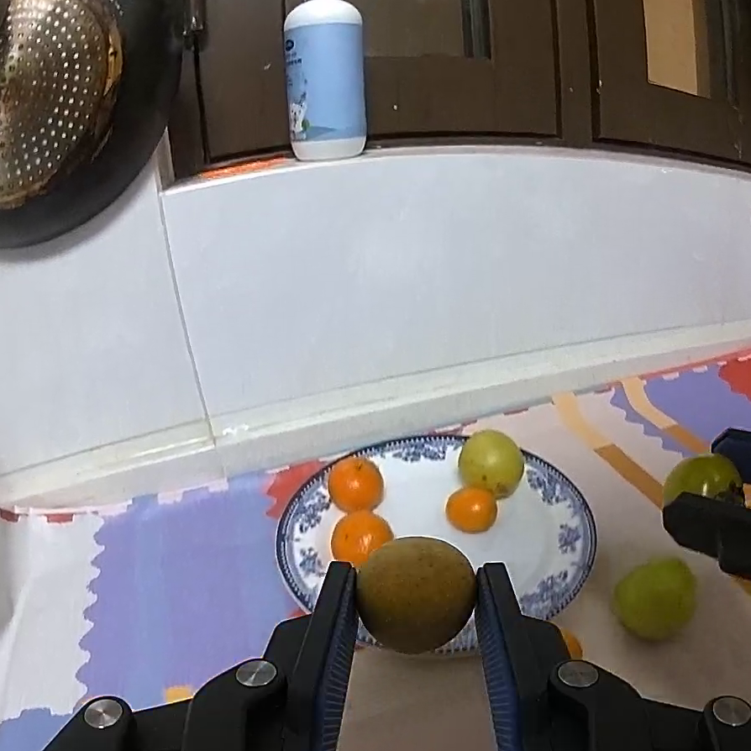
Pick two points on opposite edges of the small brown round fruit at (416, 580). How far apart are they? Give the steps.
Actual span ≈ 2.8 cm
Endpoints: (416, 537), (416, 653)
Apparent span = 653 - 537 = 116 px
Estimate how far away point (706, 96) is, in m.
0.46
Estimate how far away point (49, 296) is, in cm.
30.1
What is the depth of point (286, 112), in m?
0.35
